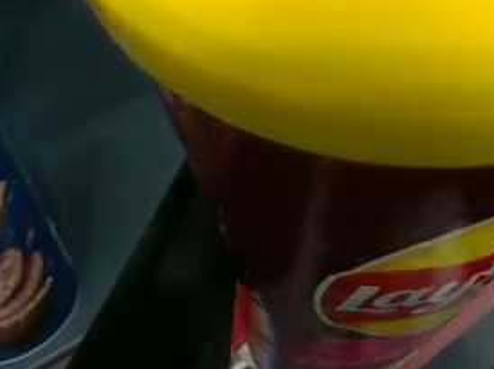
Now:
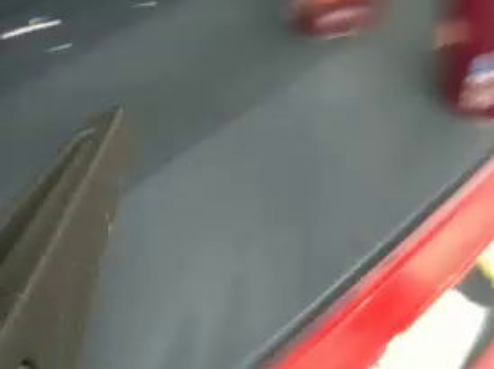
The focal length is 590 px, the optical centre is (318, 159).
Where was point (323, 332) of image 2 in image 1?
hidden
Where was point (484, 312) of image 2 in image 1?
hidden
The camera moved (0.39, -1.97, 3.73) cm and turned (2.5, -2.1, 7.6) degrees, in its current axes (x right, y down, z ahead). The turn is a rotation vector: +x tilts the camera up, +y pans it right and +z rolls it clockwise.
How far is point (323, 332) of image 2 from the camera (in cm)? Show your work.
In image 1: hidden, so can't triangulate
Estimated depth ≈ 27.2 cm
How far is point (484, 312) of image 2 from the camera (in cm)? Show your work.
In image 1: hidden, so can't triangulate
Estimated depth ≈ 70.3 cm
